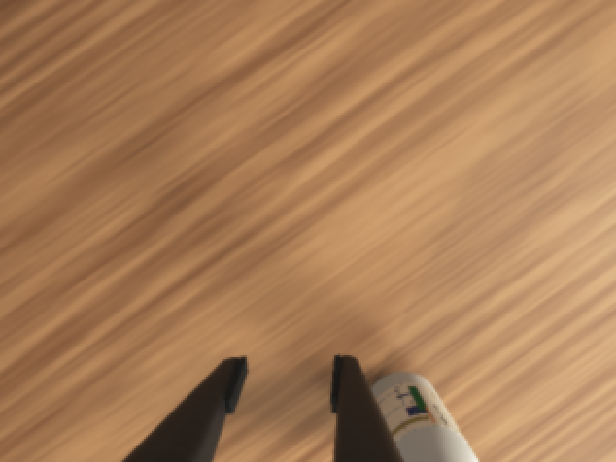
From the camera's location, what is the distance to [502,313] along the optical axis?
291 mm

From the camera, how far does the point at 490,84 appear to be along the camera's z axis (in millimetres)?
271

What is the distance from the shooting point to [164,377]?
28.9cm

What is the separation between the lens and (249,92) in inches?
10.56

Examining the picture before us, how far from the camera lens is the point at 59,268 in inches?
10.97

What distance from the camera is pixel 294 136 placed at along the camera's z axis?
0.893ft

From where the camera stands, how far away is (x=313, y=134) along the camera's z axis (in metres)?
0.272
